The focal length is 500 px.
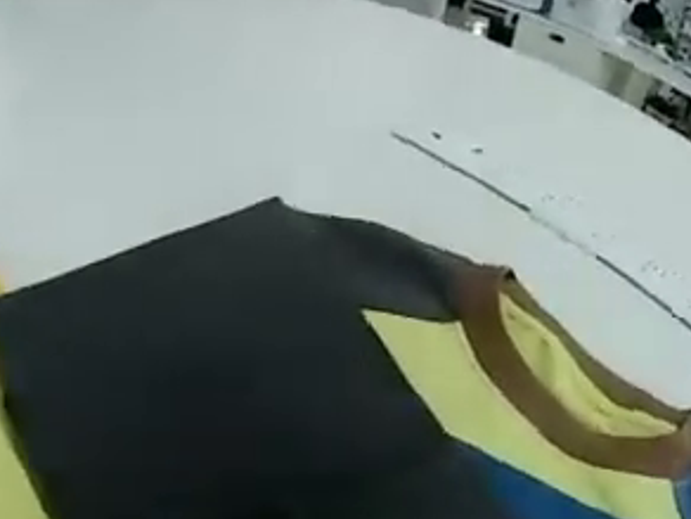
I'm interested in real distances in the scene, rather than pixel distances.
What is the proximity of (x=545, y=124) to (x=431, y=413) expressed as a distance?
0.400m

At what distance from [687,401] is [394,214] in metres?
0.189

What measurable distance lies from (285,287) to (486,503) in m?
0.111

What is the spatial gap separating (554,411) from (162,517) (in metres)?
0.149

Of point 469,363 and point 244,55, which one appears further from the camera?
point 244,55

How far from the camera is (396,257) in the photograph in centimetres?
24.0

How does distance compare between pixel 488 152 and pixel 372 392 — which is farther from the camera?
pixel 488 152

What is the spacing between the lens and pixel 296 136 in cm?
34.1

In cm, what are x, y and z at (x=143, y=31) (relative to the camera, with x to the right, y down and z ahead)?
(-24.7, -30.1, 55.8)

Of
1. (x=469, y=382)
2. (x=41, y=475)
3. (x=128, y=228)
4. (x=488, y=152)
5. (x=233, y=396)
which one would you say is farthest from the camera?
(x=488, y=152)

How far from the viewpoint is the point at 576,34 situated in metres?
1.797

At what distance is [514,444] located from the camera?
0.165 m

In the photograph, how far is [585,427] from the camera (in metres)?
0.176

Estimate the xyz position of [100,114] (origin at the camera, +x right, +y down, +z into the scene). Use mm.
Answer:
(-184, -117, 342)

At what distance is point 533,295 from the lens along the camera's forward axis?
244mm

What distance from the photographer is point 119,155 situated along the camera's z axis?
11.53 inches

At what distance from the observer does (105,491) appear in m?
0.114

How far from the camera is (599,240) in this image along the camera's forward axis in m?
0.303

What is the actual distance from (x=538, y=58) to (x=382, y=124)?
75.19 inches

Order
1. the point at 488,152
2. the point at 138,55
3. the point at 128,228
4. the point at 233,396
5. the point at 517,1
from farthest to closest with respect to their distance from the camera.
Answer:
1. the point at 517,1
2. the point at 138,55
3. the point at 488,152
4. the point at 128,228
5. the point at 233,396

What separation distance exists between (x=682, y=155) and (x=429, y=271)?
542 millimetres

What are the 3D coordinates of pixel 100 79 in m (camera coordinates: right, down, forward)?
(-0.222, -0.176, 0.408)

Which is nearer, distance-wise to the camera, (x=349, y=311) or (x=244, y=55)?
(x=349, y=311)
